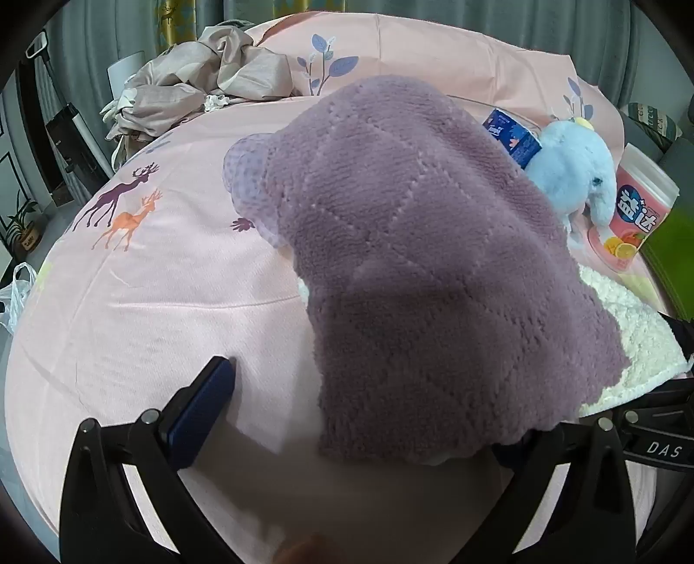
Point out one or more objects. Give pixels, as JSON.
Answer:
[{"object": "purple fluffy cloth", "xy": [425, 269]}]

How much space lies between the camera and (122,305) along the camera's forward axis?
131 mm

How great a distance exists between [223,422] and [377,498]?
7.4cm

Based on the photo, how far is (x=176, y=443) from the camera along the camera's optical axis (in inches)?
2.40

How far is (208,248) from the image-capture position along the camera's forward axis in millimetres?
162

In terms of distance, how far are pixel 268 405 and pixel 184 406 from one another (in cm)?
4.0

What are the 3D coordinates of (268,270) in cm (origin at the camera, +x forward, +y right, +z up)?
(15.1, -4.5, 1.1)

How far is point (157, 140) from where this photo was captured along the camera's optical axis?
0.298 m

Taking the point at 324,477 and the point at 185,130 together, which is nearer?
the point at 324,477

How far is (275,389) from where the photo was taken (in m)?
0.111

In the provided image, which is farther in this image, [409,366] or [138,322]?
[138,322]

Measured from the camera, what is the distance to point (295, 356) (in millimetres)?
121

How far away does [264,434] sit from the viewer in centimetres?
9.8

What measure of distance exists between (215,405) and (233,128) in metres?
0.346

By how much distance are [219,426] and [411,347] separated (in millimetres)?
91

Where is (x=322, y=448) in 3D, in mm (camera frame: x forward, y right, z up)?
(93, -9, -63)

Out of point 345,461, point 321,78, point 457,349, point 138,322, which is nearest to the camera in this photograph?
point 457,349

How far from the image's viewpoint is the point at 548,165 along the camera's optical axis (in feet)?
0.413
